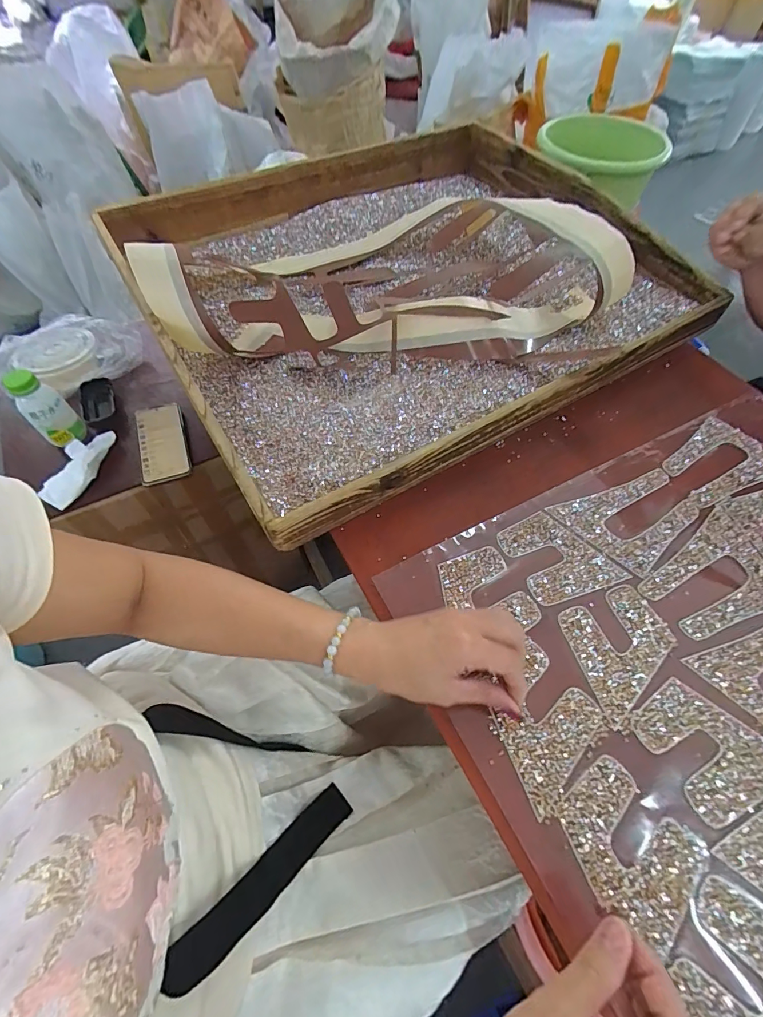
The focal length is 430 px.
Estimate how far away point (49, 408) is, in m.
0.652
